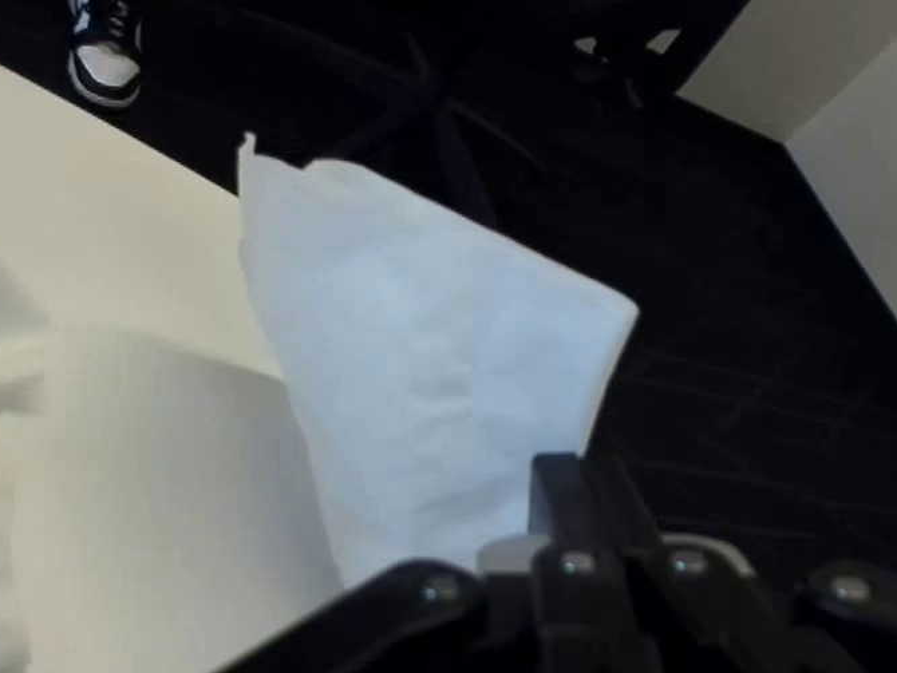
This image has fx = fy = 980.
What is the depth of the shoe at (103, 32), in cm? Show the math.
Actual size ~ 9.8 cm
Edge pixels: (72, 32), (139, 32)
Apparent size = 139 - 72 = 67 px
Distance from the camera = focal length * actual size / apparent size = 980 * 9.8 / 67 = 143.3 cm
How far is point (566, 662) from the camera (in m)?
0.10
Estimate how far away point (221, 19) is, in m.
1.82
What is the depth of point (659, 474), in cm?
184.1
